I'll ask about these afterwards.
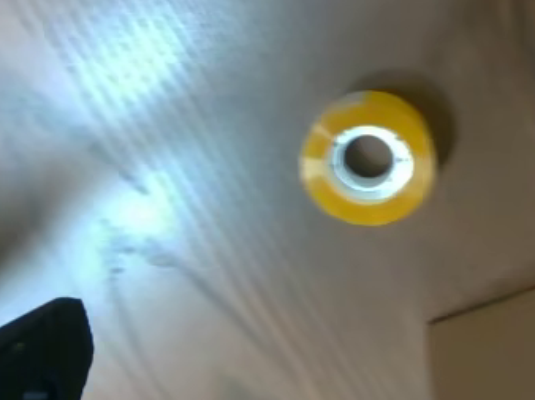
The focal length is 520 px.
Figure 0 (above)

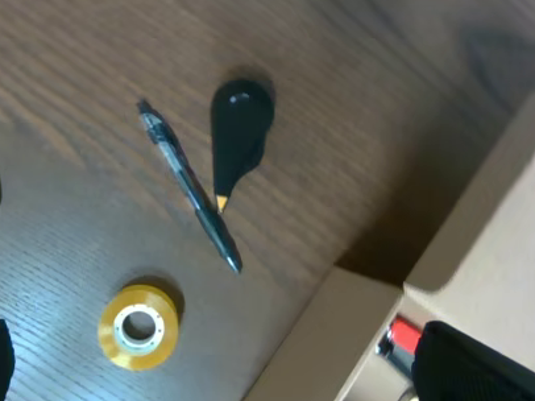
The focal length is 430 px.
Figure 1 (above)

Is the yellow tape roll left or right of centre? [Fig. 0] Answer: Right.
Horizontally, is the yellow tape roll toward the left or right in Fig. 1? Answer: Left.
